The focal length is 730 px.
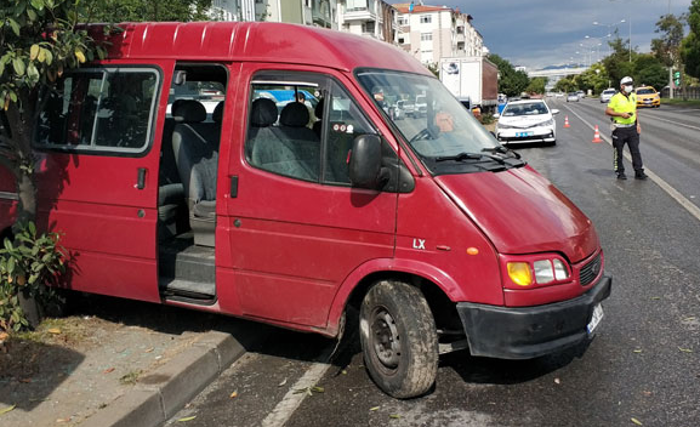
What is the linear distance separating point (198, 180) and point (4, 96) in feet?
5.07

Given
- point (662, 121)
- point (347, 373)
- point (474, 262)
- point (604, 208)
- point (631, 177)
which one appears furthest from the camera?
point (662, 121)

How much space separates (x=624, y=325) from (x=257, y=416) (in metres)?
2.89

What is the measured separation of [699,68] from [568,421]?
65.7 meters

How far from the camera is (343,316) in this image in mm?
4713

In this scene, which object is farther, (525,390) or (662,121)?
(662,121)

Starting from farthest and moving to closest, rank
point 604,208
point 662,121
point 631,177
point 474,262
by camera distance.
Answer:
1. point 662,121
2. point 631,177
3. point 604,208
4. point 474,262

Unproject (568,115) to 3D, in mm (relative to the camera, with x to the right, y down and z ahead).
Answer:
(14836, -6653, 50201)

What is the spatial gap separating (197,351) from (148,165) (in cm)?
136

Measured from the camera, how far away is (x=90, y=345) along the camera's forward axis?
5.34 m

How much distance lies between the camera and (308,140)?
480 cm

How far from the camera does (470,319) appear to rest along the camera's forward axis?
419 cm

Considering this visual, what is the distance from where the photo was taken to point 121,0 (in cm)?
1581

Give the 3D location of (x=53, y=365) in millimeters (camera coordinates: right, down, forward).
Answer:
(-2009, 1033, 4911)

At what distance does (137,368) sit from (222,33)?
2385mm

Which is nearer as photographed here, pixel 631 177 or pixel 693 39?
pixel 631 177

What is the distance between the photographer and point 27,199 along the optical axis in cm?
542

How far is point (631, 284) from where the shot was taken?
21.8 ft

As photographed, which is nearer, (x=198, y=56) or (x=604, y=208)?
(x=198, y=56)

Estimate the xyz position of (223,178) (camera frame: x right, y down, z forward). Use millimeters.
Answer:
(-860, -236, 4947)

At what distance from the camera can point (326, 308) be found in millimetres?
4665

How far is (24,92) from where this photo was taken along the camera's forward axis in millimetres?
5328

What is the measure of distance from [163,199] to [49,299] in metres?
1.28
